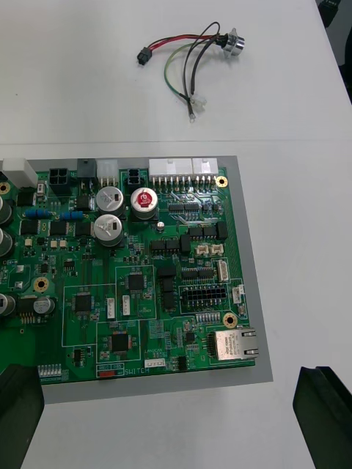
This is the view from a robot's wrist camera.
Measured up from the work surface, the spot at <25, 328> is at 5.5 inches.
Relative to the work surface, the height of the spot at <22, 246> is 5.6 inches.
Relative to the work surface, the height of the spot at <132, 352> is 5.5 inches.
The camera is 12.9 inches above the work surface.
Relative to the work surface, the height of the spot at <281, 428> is 0.0 inches.
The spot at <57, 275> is 5.5 inches above the work surface.
